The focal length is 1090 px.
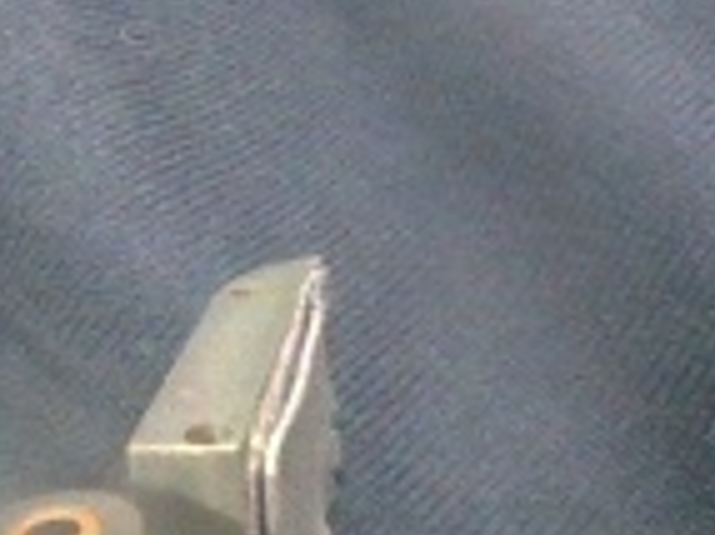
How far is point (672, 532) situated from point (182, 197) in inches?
3.04

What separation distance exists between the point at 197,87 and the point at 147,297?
0.042 metres

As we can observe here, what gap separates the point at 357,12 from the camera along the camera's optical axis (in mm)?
165

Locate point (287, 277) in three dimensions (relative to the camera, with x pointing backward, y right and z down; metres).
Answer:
(-0.102, -0.006, 0.001)

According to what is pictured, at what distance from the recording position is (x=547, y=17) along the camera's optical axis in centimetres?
15.9

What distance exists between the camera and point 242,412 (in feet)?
0.257

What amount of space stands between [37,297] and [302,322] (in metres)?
0.049

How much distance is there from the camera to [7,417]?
0.121m

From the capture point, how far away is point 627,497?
0.379 ft

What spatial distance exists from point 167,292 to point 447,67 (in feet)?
0.184

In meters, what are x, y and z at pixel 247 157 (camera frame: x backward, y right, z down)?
(-0.154, -0.015, -0.015)

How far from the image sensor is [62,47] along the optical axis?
0.160 meters

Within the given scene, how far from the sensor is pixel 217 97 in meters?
0.158

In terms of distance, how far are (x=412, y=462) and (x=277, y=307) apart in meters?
0.032

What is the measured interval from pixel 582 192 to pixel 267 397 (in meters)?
0.078

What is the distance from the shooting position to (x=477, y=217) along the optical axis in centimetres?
14.8

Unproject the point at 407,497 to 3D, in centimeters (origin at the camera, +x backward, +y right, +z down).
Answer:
(-11.6, 0.6, 2.5)

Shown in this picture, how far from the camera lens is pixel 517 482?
129mm
